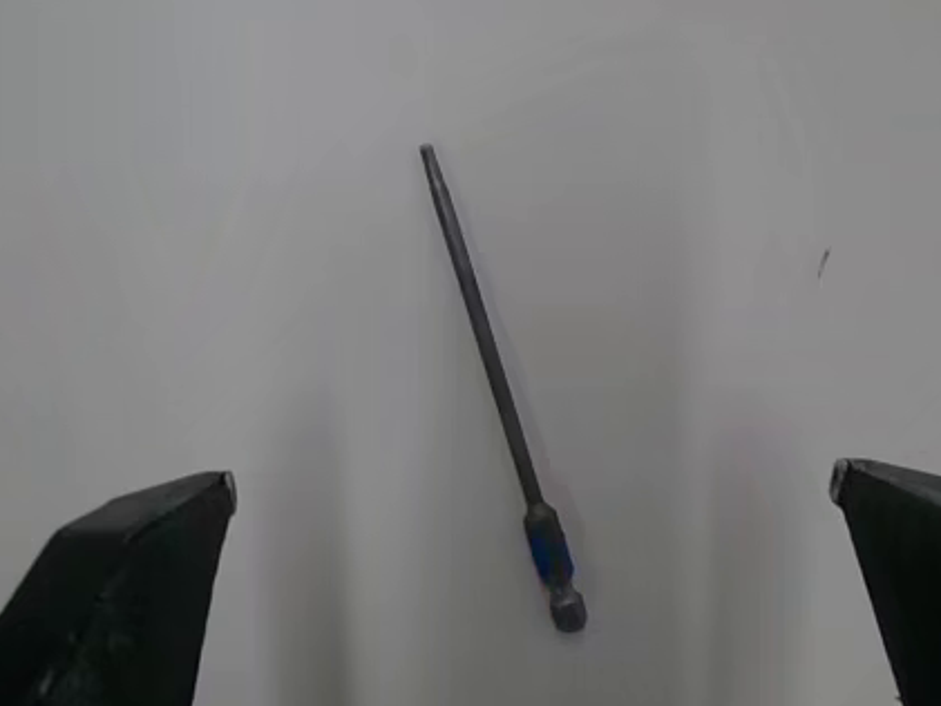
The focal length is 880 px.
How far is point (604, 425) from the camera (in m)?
0.173
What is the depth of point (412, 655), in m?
0.178
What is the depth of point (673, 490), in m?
0.176
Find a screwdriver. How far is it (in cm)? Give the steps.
Position in the image: (542, 523)
Opposite edges: (425, 145), (574, 630)
Apparent size = sqrt((574 - 425)^2 + (630 - 145)^2) = 507 px
Physical size: about 9.8 cm
Depth = focal length * physical size / apparent size = 880 * 9.8 / 507 = 17.0 cm
